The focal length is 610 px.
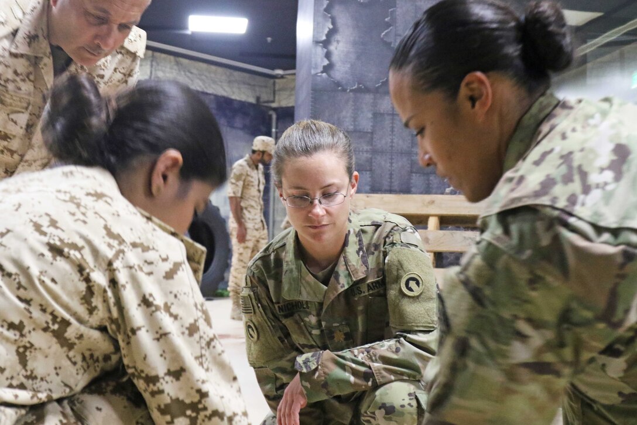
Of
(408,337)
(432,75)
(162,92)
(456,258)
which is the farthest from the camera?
(456,258)

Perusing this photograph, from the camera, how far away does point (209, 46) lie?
8562 mm

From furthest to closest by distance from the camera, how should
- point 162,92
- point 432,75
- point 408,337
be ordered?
1. point 408,337
2. point 162,92
3. point 432,75

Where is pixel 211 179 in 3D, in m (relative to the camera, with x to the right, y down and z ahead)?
(-0.22, -0.07, 1.24)

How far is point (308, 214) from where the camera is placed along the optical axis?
177cm

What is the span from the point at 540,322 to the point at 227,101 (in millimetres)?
8712

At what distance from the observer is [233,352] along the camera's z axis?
4.32 m

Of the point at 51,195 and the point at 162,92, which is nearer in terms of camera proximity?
the point at 51,195

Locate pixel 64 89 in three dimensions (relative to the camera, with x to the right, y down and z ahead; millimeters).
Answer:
(-508, -245, 1224)

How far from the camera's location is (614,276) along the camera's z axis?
29.0 inches

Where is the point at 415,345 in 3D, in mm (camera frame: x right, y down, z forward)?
(266, 366, 1683)

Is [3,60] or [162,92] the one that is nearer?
[162,92]

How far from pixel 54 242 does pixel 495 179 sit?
72 centimetres

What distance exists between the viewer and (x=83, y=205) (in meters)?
1.02

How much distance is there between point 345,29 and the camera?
432cm

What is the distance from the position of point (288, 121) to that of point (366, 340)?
8117mm

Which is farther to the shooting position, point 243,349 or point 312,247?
point 243,349

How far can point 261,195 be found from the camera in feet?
22.3

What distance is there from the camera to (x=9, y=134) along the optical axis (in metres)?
1.92

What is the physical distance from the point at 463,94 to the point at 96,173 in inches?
25.7

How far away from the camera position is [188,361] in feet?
3.48

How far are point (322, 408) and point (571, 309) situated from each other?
1230 mm

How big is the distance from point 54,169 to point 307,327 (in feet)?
3.20
